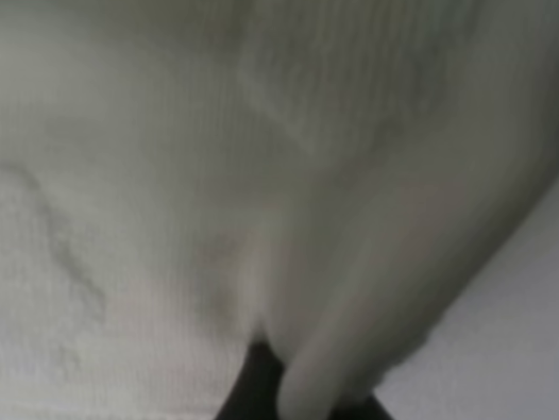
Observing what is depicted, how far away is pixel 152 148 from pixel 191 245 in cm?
1.8

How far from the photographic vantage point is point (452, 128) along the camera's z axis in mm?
98

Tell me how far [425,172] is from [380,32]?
0.90 inches

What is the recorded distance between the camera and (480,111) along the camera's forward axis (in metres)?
0.10

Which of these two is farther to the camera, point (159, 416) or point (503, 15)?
point (159, 416)

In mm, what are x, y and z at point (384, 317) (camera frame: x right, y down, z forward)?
(18, 18, 111)

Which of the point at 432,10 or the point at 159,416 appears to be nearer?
the point at 432,10

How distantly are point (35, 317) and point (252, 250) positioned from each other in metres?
0.04

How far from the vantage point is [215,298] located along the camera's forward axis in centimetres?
11.5

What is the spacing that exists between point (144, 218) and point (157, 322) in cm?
2.1

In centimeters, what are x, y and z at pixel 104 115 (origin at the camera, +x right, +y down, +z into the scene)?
(-2.8, -1.5, 10.4)

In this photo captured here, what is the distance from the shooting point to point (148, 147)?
0.344 ft

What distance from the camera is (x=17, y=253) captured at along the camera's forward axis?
0.12 metres

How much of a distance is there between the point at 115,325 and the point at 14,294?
0.064 feet

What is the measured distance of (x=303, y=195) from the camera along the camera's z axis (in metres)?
0.11

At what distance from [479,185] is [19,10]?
75 millimetres

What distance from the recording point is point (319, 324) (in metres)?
0.11

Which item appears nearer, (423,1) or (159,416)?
(423,1)

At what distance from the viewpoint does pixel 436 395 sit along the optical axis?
0.12 meters

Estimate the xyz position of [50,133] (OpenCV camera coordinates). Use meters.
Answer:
(-0.037, -0.013, 0.106)

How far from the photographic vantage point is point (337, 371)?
4.16 inches
